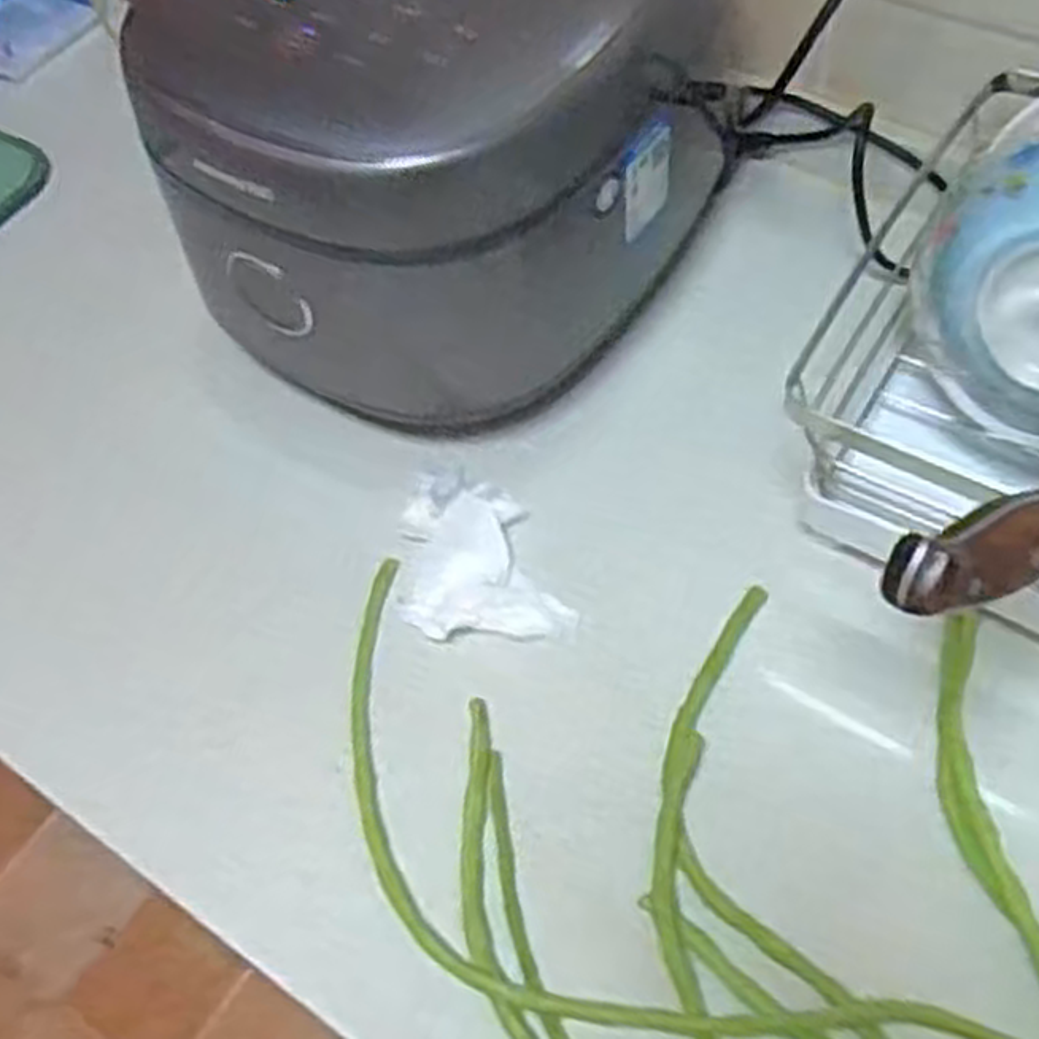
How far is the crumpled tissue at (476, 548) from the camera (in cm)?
63.4
